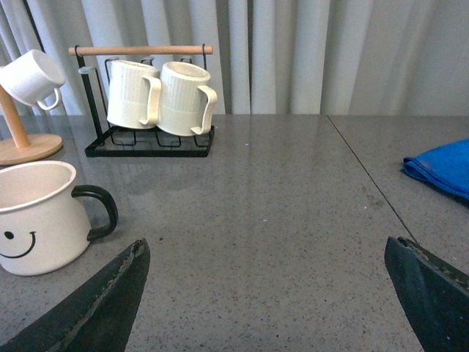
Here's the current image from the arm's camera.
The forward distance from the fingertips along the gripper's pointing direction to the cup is 13.4 cm.
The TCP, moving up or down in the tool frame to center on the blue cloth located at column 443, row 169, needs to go 13.2 cm down.
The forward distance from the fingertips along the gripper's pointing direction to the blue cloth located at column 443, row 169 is 30.5 cm.
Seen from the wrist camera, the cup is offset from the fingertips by 18.4 cm to the left.
